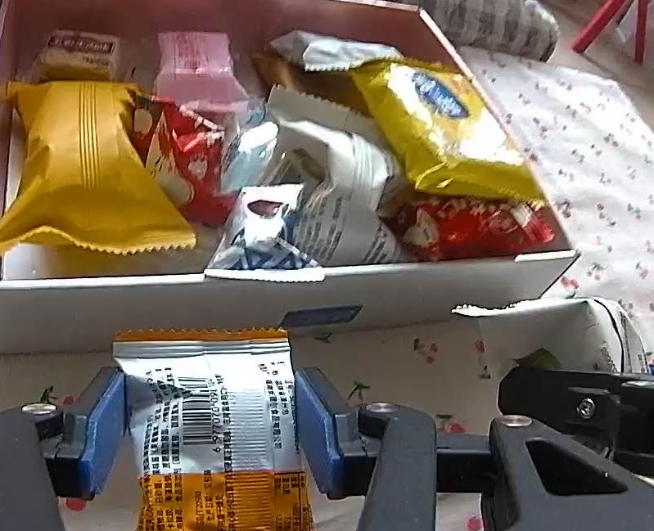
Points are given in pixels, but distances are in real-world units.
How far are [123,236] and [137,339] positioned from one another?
2.65 inches

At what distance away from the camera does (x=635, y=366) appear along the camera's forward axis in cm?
17.1

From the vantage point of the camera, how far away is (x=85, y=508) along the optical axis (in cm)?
17.9

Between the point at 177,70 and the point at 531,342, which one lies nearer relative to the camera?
the point at 531,342

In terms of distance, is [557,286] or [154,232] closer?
[154,232]

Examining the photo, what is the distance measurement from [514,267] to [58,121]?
0.629 ft

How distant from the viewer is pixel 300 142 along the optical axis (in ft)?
0.787

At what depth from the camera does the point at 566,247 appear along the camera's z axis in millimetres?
267

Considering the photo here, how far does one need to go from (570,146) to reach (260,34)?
0.236 m

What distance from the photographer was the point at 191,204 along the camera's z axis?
0.733 feet

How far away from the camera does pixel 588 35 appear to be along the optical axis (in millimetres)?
1321

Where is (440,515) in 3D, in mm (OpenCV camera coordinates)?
(46, 95, 217)

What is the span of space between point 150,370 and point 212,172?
107 millimetres

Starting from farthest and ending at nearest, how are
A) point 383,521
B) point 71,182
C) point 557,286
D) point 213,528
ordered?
point 557,286 → point 71,182 → point 213,528 → point 383,521

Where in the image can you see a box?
(264, 316)

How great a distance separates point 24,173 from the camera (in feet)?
0.665

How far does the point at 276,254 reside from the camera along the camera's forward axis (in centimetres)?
20.2

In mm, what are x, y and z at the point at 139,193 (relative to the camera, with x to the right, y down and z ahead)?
(-66, -26, 208)
